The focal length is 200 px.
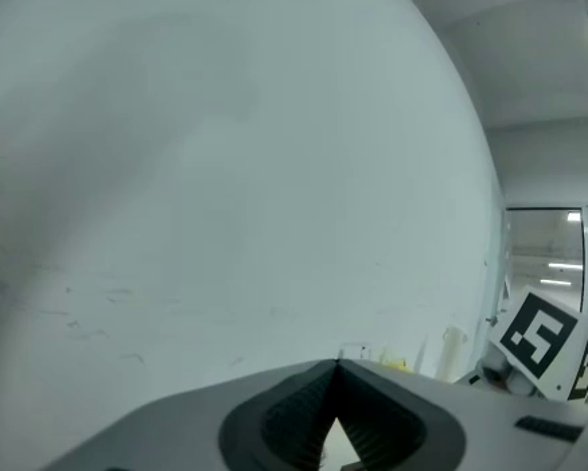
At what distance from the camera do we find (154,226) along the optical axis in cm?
22.0

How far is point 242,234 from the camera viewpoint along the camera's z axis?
0.274 metres

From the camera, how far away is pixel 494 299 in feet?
3.194

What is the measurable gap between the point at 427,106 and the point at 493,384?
804mm

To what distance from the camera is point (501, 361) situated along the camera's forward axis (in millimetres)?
91

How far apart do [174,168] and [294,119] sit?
19.7 cm

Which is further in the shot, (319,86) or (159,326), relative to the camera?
(319,86)

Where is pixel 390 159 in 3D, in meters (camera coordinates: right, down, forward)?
(0.223, -0.188, 0.440)

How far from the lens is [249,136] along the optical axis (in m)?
0.283

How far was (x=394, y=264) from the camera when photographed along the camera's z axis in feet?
1.421

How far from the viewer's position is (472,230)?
0.775m

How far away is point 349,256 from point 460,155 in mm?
836

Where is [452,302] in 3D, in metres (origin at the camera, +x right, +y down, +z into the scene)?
(0.641, 0.262, 0.638)

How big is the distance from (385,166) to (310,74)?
0.247 metres

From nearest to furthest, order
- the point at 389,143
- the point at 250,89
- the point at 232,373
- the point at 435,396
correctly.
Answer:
1. the point at 435,396
2. the point at 232,373
3. the point at 250,89
4. the point at 389,143

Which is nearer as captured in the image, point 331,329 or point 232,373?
point 232,373

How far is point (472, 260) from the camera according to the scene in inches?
30.74

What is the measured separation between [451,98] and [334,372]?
1.202 m

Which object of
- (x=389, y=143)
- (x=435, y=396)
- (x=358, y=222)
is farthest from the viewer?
(x=389, y=143)

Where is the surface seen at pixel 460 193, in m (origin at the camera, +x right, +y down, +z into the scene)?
(0.695, -0.206, 0.686)

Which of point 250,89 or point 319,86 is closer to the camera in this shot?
point 250,89

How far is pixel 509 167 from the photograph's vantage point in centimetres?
136.4

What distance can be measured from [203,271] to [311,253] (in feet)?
0.530
